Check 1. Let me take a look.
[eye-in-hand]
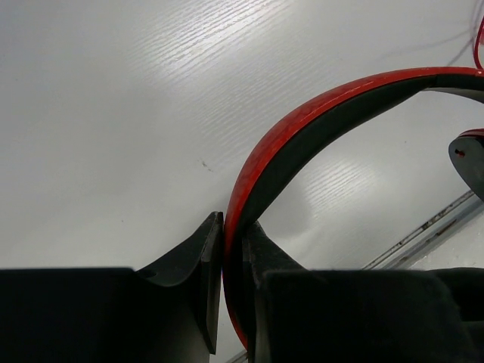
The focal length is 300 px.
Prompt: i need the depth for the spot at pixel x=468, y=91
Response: About 4.4 inches

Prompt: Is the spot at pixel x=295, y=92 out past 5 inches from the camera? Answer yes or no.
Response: Yes

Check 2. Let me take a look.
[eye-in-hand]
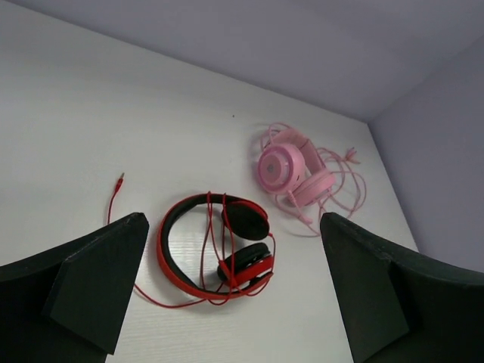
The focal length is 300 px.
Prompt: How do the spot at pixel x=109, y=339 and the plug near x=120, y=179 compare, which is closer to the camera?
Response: The spot at pixel x=109, y=339

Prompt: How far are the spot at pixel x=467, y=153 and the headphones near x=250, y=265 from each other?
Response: About 26.4 inches

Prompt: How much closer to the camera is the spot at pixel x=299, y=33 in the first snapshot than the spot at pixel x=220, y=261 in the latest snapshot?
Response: 5.9 inches

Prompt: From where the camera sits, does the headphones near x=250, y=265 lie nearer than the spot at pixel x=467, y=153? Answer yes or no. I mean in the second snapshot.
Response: Yes

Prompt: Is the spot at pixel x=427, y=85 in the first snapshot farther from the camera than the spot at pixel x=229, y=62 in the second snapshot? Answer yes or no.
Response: No

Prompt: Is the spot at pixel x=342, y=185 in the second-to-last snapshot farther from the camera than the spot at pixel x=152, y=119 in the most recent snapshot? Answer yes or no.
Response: No

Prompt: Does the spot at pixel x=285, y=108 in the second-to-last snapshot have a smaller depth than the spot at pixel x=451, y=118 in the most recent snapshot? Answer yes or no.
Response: Yes

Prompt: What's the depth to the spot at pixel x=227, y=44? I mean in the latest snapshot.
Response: About 26.1 inches

